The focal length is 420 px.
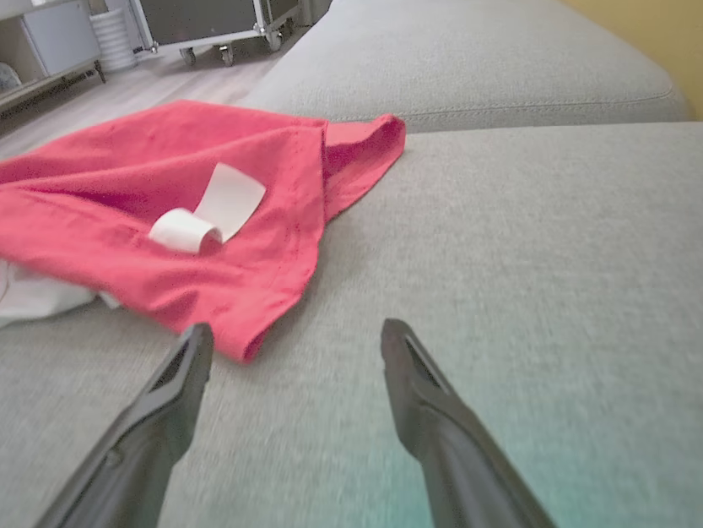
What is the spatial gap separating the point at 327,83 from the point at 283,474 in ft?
1.726

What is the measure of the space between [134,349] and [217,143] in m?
0.129

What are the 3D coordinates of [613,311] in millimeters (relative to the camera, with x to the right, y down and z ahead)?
(94, 17, 162)

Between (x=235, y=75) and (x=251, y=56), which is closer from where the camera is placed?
(x=235, y=75)

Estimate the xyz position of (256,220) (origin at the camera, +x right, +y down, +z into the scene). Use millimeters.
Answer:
(-43, -20, 187)

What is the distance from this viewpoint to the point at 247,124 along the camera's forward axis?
0.770ft

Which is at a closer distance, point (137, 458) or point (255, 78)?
point (137, 458)

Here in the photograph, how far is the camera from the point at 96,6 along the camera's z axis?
2723mm

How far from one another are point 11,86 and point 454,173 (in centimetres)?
281.7

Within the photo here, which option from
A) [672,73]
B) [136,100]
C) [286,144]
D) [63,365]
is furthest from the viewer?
[136,100]

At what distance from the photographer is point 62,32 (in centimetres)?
226.1

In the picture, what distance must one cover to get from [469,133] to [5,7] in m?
3.120

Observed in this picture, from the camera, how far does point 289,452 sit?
0.401ft

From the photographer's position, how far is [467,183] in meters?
0.247

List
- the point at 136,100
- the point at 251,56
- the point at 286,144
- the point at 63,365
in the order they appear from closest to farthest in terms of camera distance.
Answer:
the point at 63,365 → the point at 286,144 → the point at 136,100 → the point at 251,56

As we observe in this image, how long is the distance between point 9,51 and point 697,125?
2.952m

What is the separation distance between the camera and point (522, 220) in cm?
21.1

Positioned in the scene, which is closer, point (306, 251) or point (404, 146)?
point (306, 251)

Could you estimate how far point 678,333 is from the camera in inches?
6.02

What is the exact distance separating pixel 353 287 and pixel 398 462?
0.251ft

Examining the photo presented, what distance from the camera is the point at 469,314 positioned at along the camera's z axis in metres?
0.163

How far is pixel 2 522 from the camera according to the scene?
0.107 m

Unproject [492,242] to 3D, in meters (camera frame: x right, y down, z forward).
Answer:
(0.062, -0.009, 0.198)
